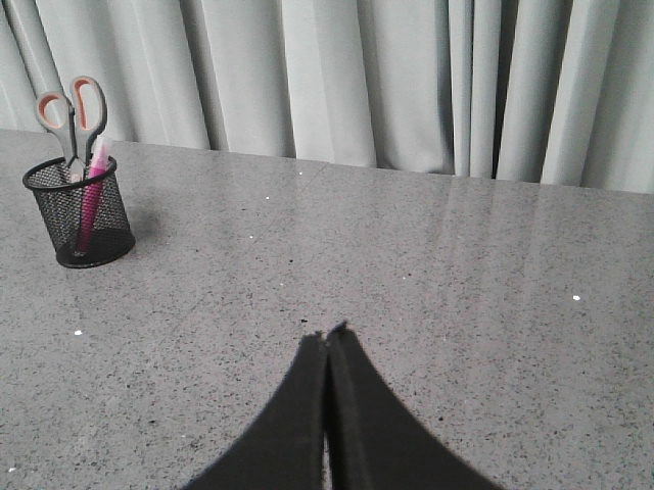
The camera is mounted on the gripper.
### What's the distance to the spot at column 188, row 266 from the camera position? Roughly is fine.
Depth: 53 centimetres.

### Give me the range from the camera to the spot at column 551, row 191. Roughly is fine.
Approximately 65 centimetres.

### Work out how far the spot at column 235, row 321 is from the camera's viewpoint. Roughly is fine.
I'd say 45 centimetres.

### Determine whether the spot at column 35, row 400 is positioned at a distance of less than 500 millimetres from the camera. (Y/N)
Y.

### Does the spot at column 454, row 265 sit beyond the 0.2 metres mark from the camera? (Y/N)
Y.

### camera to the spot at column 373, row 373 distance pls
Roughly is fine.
The spot at column 373, row 373 sits about 9 centimetres away.

